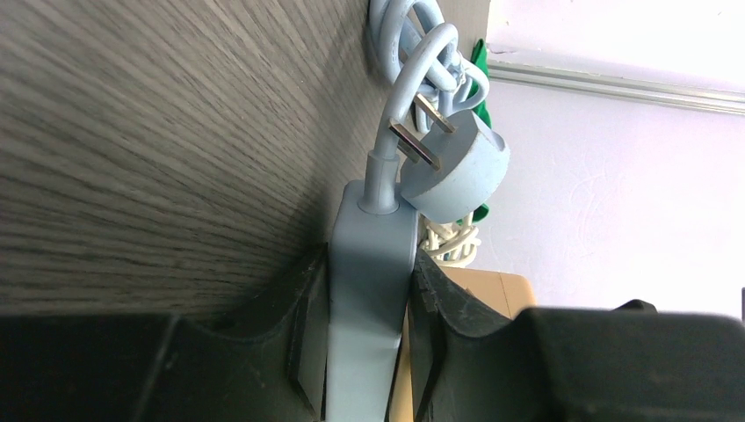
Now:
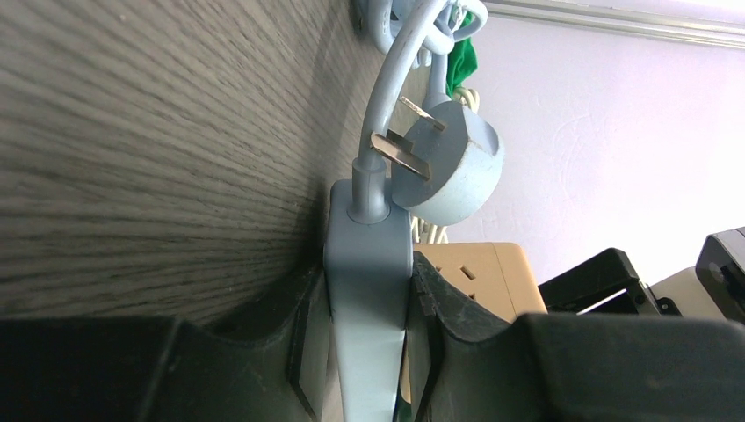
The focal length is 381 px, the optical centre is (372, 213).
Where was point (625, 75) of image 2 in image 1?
[638, 138]
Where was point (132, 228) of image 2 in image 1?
[228, 231]
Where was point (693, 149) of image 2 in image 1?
[712, 210]
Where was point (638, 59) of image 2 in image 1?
[650, 123]
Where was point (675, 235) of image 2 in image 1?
[699, 296]
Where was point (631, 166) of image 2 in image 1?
[649, 225]
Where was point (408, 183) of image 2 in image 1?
moved
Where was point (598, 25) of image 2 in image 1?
[610, 93]
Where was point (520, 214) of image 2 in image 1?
[538, 268]
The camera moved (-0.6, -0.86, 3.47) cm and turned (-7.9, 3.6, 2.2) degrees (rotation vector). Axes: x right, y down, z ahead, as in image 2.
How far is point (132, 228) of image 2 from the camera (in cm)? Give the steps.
Match in image 1: (228, 231)
Lens distortion: small
With the camera's turn undone = (228, 231) rotated by (7.9, -3.6, -2.2) degrees = (199, 184)
Shift in x = 199 − 132 = 67 px
Pixels from centre = 199 − 372 = -173 px
Depth = (focal length × move right − pixels from centre × move ahead) / shift = (381 × (-0.6) − (-173) × 3.47) / 67 = (-228.6 − (-600.31)) / 67 = 371.71 / 67 = 5.5 cm
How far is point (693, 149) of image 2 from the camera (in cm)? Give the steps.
Match in image 1: (712, 210)
Lens distortion: small
With the camera's turn undone = (712, 210) rotated by (7.9, -3.6, -2.2) degrees = (674, 146)
Shift in x = 674 − 693 = -19 px
Pixels from centre = 674 − 372 = 302 px
Depth = (focal length × move right − pixels from centre × move ahead) / shift = (381 × (-0.6) − 302 × 3.47) / (-19) = (-228.6 − 1047.94) / (-19) = -1276.54 / (-19) = 67.2 cm
